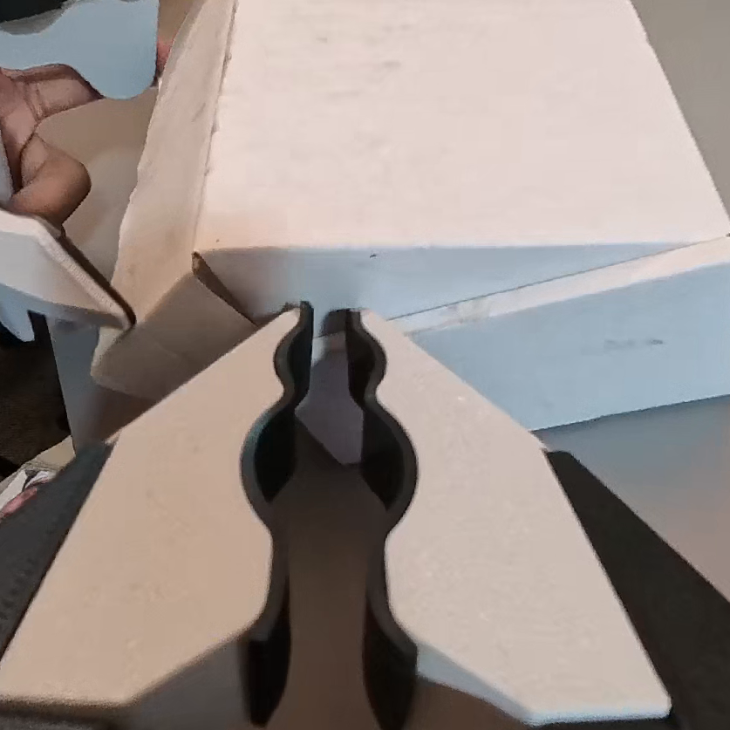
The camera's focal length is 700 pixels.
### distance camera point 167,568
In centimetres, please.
7.6 centimeters

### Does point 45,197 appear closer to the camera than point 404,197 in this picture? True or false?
false

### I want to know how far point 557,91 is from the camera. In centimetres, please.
16.2 centimeters

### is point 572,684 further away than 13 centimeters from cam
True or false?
false

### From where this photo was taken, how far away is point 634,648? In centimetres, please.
7.0 centimeters

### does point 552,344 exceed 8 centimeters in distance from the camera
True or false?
true

